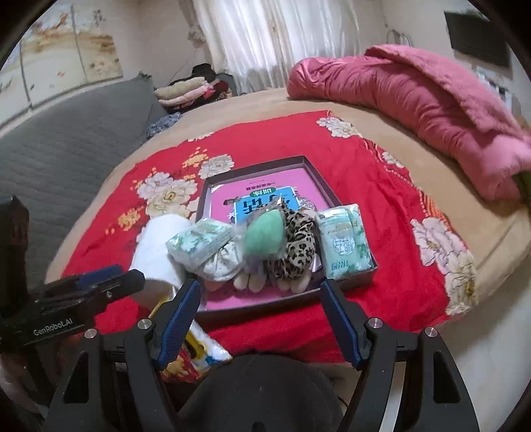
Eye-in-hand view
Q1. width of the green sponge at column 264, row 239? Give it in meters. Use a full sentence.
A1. A gripper closing on the green sponge at column 264, row 239 needs an opening of about 0.047 m.

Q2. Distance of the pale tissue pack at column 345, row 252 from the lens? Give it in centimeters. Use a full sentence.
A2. The distance between the lens and the pale tissue pack at column 345, row 252 is 19.9 cm.

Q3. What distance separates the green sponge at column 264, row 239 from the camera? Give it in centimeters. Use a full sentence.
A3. The green sponge at column 264, row 239 appears at a camera distance of 21.8 cm.

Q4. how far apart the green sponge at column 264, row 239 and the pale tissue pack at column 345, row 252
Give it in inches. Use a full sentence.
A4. The Euclidean distance from the green sponge at column 264, row 239 to the pale tissue pack at column 345, row 252 measures 3.4 in.

